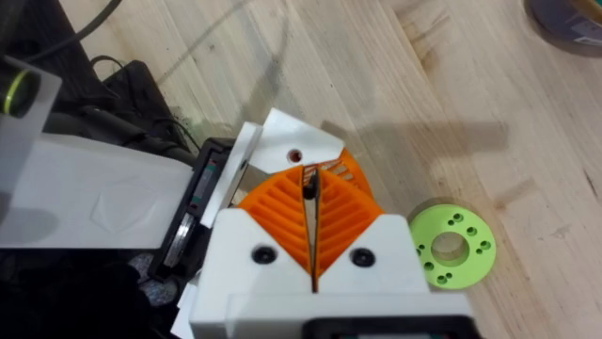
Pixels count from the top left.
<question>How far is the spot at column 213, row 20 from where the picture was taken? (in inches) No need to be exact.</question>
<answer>Roughly 16 inches from the viewpoint.</answer>
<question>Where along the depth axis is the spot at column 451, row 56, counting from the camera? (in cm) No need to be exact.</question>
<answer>The spot at column 451, row 56 sits about 36 centimetres away.</answer>
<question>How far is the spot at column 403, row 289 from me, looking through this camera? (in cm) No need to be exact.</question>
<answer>That's 10 centimetres.</answer>
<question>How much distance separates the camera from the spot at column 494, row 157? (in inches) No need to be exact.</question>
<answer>About 14 inches.</answer>
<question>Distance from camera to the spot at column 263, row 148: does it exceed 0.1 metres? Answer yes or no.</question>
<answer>yes</answer>
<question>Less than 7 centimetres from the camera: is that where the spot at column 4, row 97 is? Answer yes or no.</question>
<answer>no</answer>
